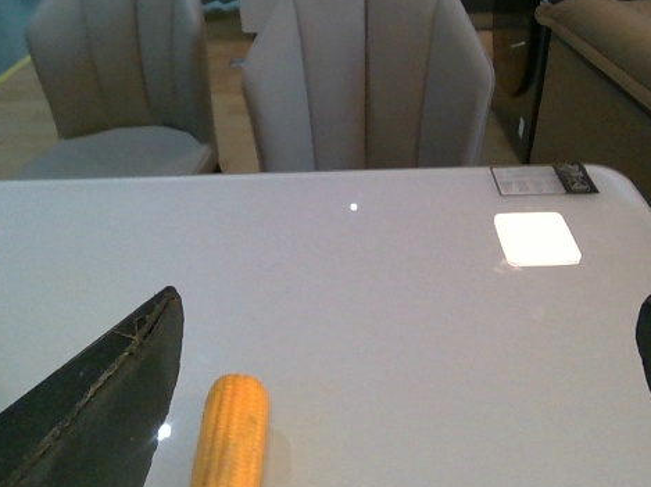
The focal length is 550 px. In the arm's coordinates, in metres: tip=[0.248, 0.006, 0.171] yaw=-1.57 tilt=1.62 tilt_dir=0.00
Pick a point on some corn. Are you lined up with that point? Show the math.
Corn: pixel (228, 443)
Spot straight below the gripper: below the picture
Gap right in the picture ≈ -0.112 m
Gap up in the picture ≈ 0.181 m
Picture right, in the arm's axes = (cos(yaw), sin(yaw)) = (cos(-1.57), sin(-1.57)) = (0.001, -1.000)
Picture up, in the arm's axes = (-sin(yaw), cos(yaw)) = (1.000, 0.001)
Move = gap right × picture right + gap up × picture up = -0.112 × (0.001, -1.000) + 0.181 × (1.000, 0.001) = (0.181, 0.112) m
Goal = tip + move = (0.248, 0.006) + (0.181, 0.112) = (0.429, 0.118) m
Length of the move = √(0.181² + 0.112²) = 0.213 m
Lined up (within 0.02 m)? 0.213 ≥ 0.02, so no
